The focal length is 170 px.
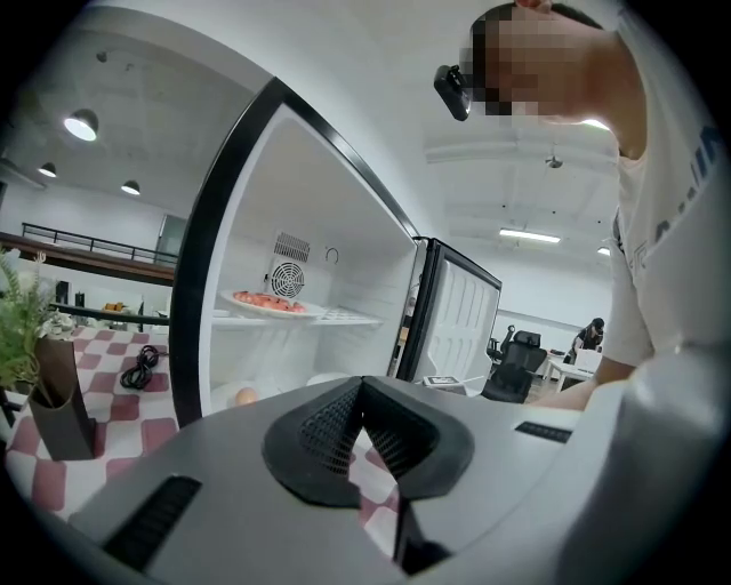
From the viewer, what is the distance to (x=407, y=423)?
0.221 feet

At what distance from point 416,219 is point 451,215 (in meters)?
1.922

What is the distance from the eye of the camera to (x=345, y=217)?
30.0cm

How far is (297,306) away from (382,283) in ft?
0.782

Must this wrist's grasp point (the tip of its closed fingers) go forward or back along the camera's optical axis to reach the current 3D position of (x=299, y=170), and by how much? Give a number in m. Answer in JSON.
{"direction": "forward", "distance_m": 0.068}

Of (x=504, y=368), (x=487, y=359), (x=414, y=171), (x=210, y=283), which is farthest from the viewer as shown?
(x=414, y=171)

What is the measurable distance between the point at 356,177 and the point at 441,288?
0.305m

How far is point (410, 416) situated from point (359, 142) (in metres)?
1.694

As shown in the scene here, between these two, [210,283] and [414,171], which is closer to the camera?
[210,283]

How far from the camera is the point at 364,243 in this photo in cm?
42.5

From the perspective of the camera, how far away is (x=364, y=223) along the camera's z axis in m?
0.314

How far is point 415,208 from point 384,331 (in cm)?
233.0

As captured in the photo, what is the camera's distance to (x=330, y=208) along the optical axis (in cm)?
27.3

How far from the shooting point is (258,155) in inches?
3.90

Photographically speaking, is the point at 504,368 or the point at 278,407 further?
the point at 504,368

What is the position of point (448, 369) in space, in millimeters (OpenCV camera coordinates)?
(265, 230, 469)

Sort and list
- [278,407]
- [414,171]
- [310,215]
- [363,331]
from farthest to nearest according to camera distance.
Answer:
[414,171] → [363,331] → [310,215] → [278,407]

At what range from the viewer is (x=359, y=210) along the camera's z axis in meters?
0.270

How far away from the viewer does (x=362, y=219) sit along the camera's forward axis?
302 millimetres

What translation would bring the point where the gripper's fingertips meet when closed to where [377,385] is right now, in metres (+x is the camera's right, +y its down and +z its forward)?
(0.002, 0.000, -0.016)

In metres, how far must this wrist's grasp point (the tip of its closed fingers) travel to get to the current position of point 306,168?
0.225

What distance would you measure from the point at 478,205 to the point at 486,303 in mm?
3694

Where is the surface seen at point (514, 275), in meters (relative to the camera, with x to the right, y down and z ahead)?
(3.853, -0.455, 3.492)

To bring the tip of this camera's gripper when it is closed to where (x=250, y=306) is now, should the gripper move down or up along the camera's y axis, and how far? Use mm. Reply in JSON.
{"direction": "up", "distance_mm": 39}

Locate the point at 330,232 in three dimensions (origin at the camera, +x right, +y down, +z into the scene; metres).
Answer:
(-0.069, -0.140, 0.378)

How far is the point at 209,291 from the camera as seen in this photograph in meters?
0.096

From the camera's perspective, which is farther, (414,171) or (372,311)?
(414,171)
